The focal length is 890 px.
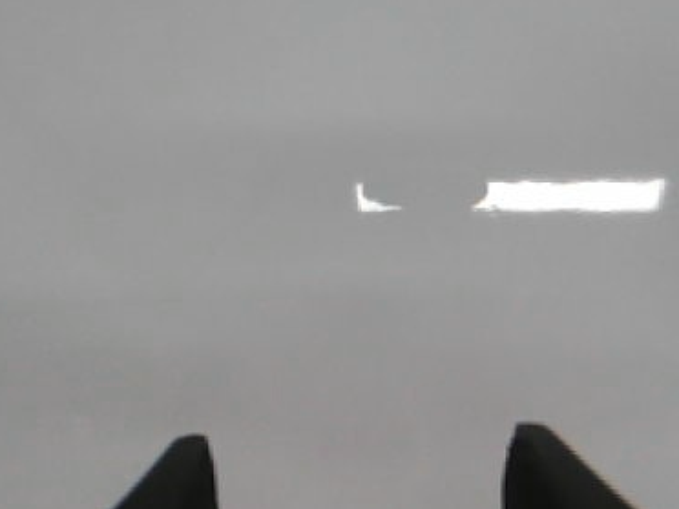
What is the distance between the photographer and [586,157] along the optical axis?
276 mm

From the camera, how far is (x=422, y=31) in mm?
277

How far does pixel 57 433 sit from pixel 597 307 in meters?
0.186

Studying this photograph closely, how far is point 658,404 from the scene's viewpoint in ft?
0.930

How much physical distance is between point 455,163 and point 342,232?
4.3cm

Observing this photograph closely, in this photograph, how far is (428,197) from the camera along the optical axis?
0.284 m

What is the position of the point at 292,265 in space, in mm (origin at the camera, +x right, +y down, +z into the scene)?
(-15, 4, 292)

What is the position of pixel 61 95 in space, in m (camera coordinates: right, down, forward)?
(-0.090, -0.052, 0.295)

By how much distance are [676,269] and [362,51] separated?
0.392ft

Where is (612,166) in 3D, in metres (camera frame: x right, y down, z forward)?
(0.085, -0.027, 0.275)

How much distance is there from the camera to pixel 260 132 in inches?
11.34

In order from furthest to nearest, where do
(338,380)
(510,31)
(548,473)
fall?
1. (338,380)
2. (510,31)
3. (548,473)

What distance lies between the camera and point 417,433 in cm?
29.4

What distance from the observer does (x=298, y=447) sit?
11.81 inches

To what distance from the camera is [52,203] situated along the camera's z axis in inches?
11.81

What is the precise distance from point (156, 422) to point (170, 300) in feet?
0.139

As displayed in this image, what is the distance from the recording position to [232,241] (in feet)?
0.964

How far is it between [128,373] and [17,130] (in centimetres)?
8.8

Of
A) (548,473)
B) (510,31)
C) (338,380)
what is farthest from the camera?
(338,380)

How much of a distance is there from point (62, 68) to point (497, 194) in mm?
146

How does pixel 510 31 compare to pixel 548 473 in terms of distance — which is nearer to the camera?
pixel 548 473

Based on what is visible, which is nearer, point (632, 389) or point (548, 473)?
point (548, 473)
